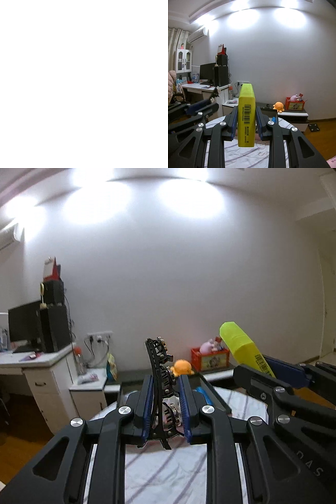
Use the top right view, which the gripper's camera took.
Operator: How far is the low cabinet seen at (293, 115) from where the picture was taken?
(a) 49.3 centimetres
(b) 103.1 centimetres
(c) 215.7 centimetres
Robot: (b)
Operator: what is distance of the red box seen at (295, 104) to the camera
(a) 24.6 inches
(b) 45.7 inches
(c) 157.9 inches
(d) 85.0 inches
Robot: (b)
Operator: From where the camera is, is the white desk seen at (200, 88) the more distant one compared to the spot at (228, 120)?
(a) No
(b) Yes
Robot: (b)
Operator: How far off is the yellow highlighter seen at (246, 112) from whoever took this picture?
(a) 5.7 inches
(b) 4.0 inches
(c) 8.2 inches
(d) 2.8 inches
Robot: (b)
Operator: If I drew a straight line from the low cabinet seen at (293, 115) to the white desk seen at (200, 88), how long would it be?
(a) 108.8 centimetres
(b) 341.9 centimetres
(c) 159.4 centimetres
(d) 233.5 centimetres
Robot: (c)
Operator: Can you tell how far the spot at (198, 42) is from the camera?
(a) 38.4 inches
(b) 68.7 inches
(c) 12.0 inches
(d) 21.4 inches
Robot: (b)
